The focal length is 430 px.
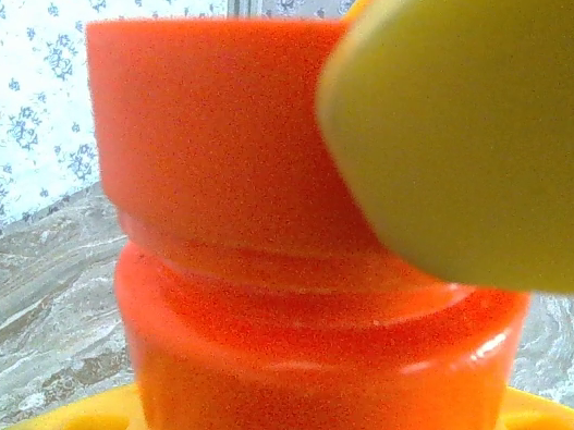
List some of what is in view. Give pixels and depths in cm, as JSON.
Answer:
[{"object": "orange bottle", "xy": [304, 349], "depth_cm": 4.5}]

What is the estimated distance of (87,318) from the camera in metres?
0.399

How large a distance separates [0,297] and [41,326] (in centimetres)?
5.8

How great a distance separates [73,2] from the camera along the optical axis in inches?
18.76

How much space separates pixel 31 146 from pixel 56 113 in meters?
0.046

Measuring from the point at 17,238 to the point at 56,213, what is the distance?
0.179 feet

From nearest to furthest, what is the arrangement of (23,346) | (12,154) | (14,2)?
(23,346)
(14,2)
(12,154)

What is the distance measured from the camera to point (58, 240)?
48.3 centimetres

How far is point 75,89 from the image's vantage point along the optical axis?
1.688 ft

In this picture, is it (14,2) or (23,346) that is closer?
(23,346)

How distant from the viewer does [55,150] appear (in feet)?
1.705

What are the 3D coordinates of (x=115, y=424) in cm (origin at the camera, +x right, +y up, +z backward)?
(-2.7, -3.3, -6.8)

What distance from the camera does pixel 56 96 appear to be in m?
0.496

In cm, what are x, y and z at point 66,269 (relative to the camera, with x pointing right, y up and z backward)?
(-22.6, -5.6, -44.8)

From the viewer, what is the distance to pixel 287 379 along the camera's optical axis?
4.4 centimetres

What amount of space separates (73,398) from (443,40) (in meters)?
0.385

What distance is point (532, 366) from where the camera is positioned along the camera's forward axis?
0.404 metres

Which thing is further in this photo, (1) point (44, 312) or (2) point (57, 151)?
(2) point (57, 151)
